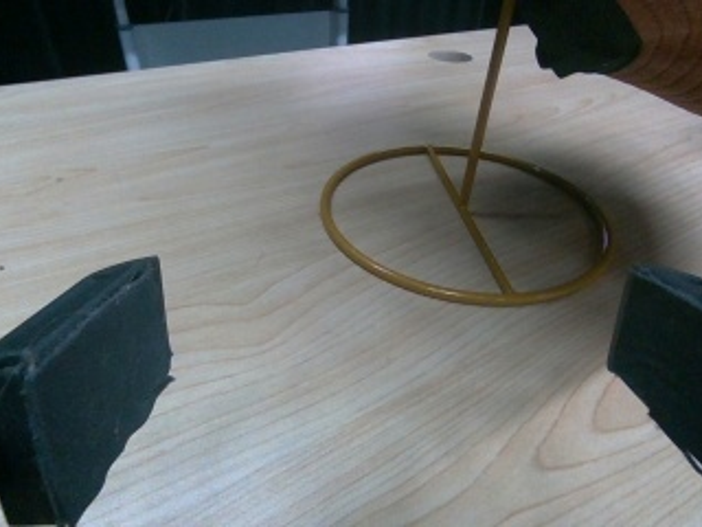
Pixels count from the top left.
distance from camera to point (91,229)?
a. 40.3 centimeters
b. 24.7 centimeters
b
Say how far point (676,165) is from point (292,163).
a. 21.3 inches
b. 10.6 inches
b
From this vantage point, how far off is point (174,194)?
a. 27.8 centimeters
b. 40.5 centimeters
a
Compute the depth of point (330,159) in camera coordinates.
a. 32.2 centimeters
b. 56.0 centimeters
a
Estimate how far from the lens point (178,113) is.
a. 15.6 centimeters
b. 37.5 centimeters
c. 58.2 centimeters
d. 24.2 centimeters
b
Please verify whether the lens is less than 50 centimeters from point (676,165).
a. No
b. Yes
b
